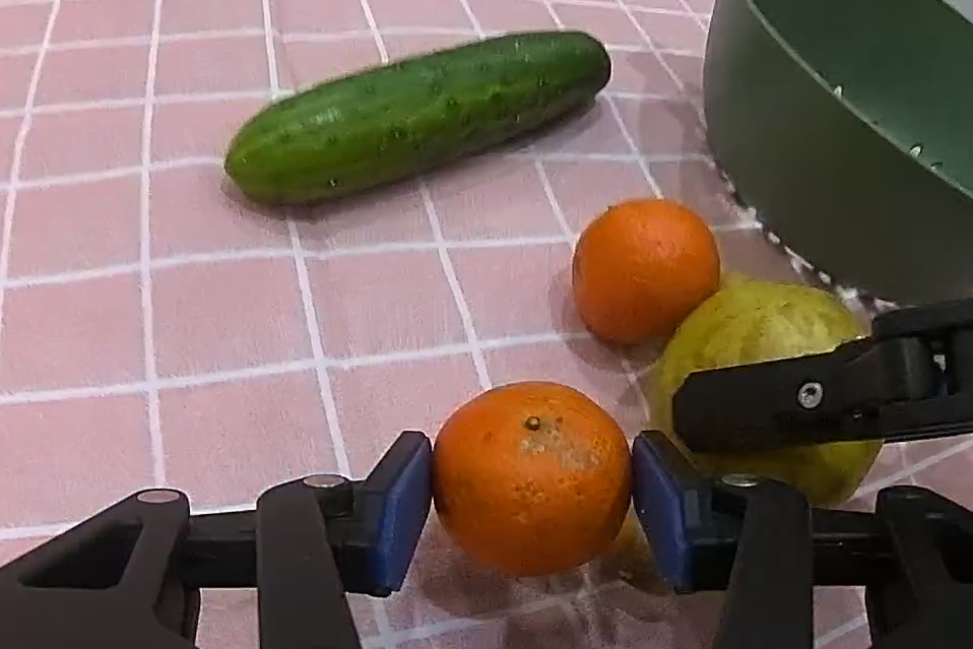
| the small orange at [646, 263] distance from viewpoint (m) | 0.217 |
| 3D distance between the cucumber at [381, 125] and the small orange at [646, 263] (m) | 0.092 |
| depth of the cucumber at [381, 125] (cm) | 23.2 |
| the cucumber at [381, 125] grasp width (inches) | 1.5 |
